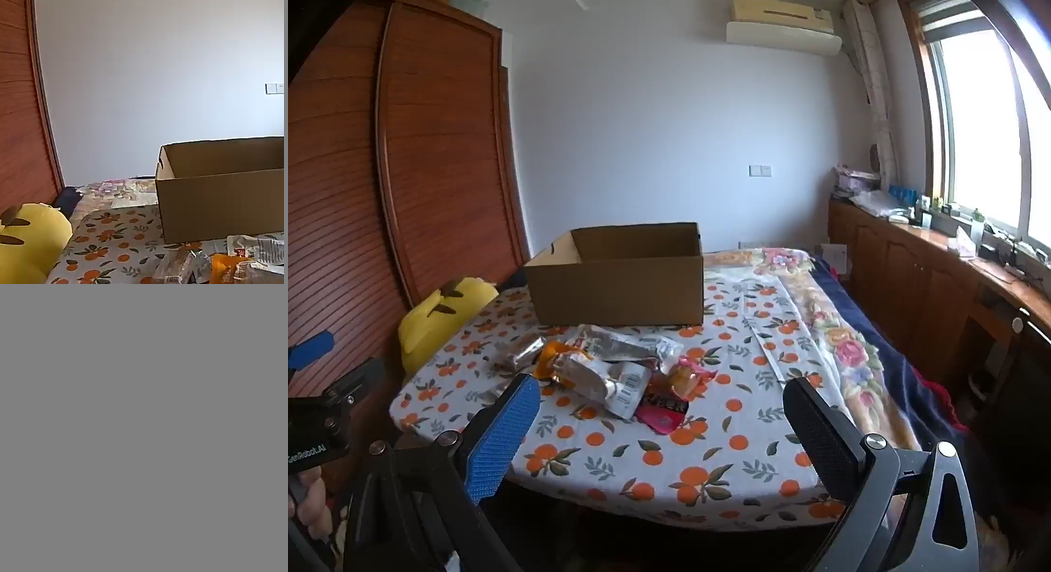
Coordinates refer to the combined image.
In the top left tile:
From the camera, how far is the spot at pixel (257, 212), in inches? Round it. 17
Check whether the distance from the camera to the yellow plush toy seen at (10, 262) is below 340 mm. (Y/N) N
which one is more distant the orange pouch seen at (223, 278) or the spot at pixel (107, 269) spot at pixel (107, 269)
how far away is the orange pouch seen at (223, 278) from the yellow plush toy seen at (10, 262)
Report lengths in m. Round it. 0.52
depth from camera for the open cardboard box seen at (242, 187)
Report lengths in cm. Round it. 43
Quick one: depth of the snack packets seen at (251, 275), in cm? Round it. 32
